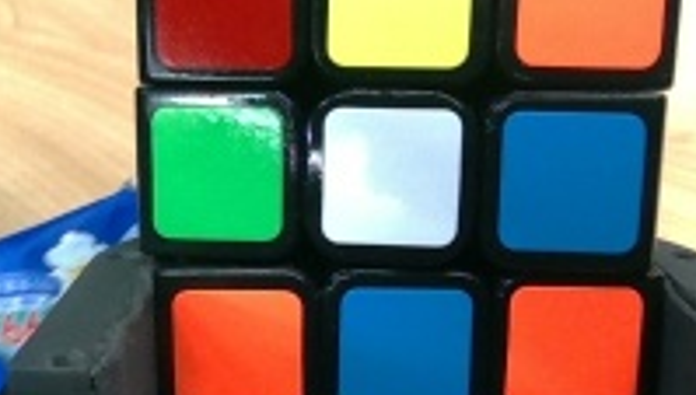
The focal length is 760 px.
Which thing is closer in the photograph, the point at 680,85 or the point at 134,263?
the point at 134,263

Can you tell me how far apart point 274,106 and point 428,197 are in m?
0.020

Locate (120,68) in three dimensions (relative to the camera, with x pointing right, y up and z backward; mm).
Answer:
(-98, 56, -329)

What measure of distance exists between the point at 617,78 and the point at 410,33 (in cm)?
2.3

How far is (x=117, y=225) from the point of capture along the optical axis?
0.205m

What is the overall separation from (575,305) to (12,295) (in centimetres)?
13.6

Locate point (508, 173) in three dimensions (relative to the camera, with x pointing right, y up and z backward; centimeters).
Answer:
(1.8, 0.3, -8.6)

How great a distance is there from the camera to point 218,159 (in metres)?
0.088

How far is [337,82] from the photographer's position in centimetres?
8.6

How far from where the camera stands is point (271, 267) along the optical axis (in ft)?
0.292

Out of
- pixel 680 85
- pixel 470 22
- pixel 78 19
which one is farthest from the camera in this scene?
pixel 78 19

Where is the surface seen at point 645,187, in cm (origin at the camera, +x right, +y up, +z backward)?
(3.3, 0.1, -8.6)

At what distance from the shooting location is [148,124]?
8.8 cm

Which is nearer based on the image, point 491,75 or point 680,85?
point 491,75

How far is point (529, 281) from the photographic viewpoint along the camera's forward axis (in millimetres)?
88

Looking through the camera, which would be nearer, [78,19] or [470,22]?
[470,22]

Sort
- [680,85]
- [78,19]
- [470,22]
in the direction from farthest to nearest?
[78,19]
[680,85]
[470,22]

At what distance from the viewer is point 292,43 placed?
3.35 inches

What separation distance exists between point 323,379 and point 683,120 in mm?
218

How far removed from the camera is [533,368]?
90 millimetres

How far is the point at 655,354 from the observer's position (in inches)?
3.51

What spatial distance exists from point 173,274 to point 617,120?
0.053 metres
